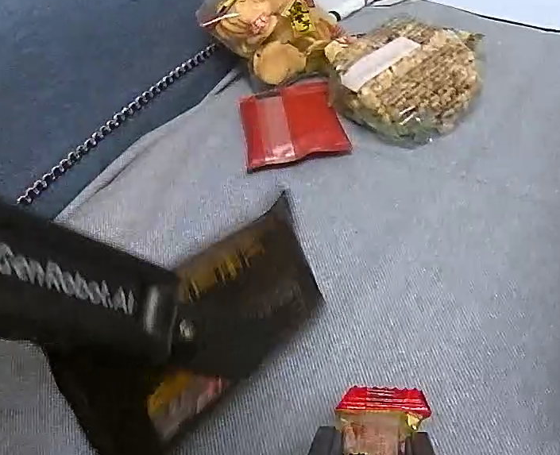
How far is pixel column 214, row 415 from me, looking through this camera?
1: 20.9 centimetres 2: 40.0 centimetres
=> 1
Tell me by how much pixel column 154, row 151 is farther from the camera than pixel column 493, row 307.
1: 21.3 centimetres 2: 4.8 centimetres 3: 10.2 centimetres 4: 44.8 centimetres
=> 3
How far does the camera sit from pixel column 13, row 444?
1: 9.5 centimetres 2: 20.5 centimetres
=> 2
